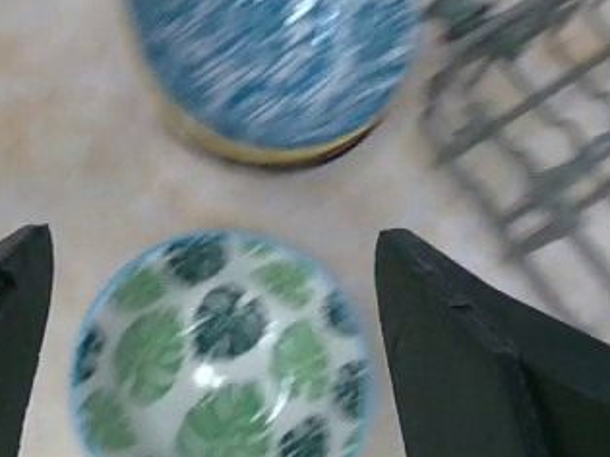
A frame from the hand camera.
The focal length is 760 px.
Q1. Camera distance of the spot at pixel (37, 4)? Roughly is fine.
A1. About 40 cm.

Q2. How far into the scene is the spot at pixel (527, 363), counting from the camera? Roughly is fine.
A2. About 9 cm.

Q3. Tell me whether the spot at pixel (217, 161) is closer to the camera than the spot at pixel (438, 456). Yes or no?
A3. No.

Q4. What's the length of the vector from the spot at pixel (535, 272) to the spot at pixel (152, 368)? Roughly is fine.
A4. About 19 cm.

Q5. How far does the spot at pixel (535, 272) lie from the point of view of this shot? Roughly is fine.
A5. About 39 cm.

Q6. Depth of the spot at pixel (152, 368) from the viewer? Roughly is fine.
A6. About 35 cm.

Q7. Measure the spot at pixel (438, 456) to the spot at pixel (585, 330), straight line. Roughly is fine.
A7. About 30 cm.

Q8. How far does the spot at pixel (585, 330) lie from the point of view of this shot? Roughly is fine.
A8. About 39 cm.

